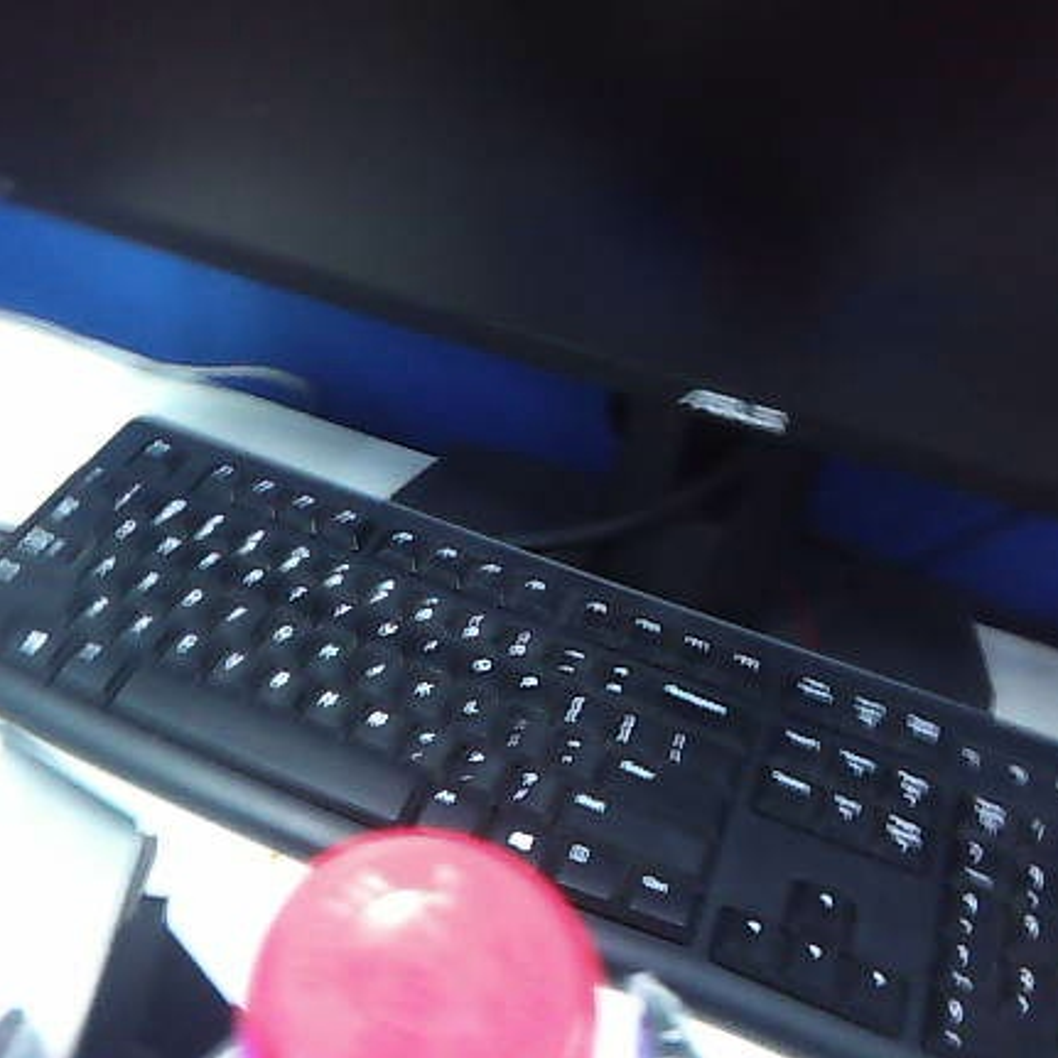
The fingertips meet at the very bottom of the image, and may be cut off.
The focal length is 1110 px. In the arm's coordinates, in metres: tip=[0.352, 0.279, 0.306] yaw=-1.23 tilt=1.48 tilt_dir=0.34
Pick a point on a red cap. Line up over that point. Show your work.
Red cap: pixel (420, 992)
Spot straight below the gripper: (336, 1019)
Gap right in the image: about 0.007 m
Gap up in the image: about -0.002 m
Image right, in the arm's axes = (cos(yaw), sin(yaw)) = (cos(-1.23), sin(-1.23)) = (0.334, -0.942)
Image up, in the arm's axes = (-sin(yaw), cos(yaw)) = (0.942, 0.334)
Move = gap right * image right + gap up * image up = 0.007 * (0.334, -0.942) + (-0.002) * (0.942, 0.334) = (0.000, -0.007) m
Goal = tip + move = (0.352, 0.279) + (0.000, -0.007) = (0.352, 0.272) m
Length of the move = sqrt(0.000^2 + (-0.007)^2) = 0.007 m
Lined up already (within 0.02 m)? 0.007 < 0.02, so yes
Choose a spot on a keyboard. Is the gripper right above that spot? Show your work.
Keyboard: pixel (624, 737)
Spot straight below the gripper: (336, 1019)
Gap right in the image: about 0.087 m
Gap up in the image: about 0.229 m
Image right, in the arm's axes = (cos(yaw), sin(yaw)) = (cos(-1.23), sin(-1.23)) = (0.334, -0.942)
Image up, in the arm's axes = (-sin(yaw), cos(yaw)) = (0.942, 0.334)
Move = gap right * image right + gap up * image up = 0.087 * (0.334, -0.942) + 0.229 * (0.942, 0.334) = (0.245, -0.005) m
Goal = tip + move = (0.352, 0.279) + (0.245, -0.005) = (0.597, 0.274) m
Length of the move = sqrt(0.245^2 + (-0.005)^2) = 0.245 m
Lined up (within 0.02 m)? 0.245 >= 0.02, so no
